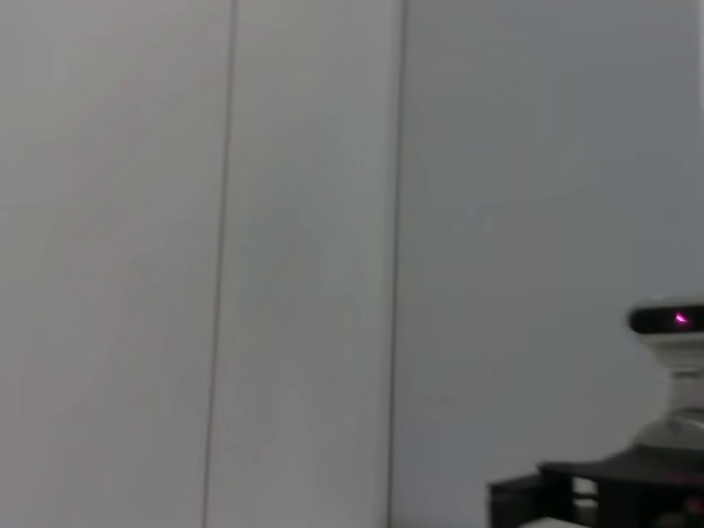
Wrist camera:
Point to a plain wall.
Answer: x=309, y=220
